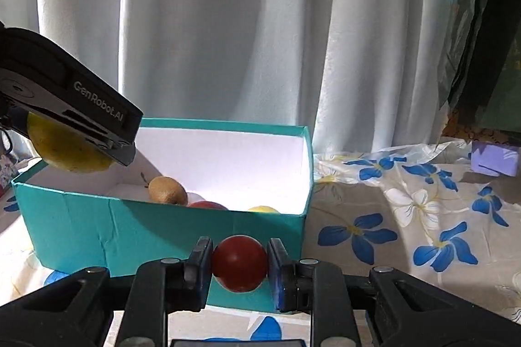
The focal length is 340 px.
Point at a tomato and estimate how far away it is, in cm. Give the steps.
Pixel: (239, 256)
Endpoints: (239, 235), (239, 292)
Apparent size = 292 − 235 = 57 px
Actual size ≈ 2.3 cm
Depth = focal length × actual size ÷ apparent size = 340 × 2.3 ÷ 57 = 13.7 cm
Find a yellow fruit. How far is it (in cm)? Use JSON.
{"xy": [58, 145], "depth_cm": 19.1}
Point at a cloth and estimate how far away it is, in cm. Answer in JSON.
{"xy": [493, 215], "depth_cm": 40.2}
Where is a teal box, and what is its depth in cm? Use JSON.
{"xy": [81, 219], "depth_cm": 28.1}
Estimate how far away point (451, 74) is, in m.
0.363
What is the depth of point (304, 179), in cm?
37.4
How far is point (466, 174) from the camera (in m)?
0.526
